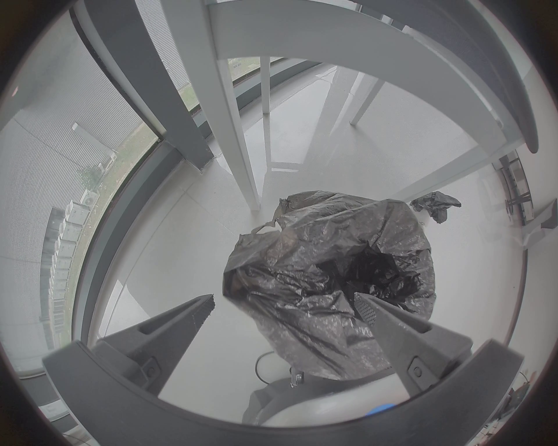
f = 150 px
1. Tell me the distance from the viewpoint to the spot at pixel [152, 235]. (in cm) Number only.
37.3
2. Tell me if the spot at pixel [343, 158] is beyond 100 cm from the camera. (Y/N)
N.
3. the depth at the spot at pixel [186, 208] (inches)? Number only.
15.5
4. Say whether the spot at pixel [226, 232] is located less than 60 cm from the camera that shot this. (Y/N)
Y.
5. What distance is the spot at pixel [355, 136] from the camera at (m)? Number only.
0.474
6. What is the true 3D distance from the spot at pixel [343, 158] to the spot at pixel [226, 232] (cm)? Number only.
43.2
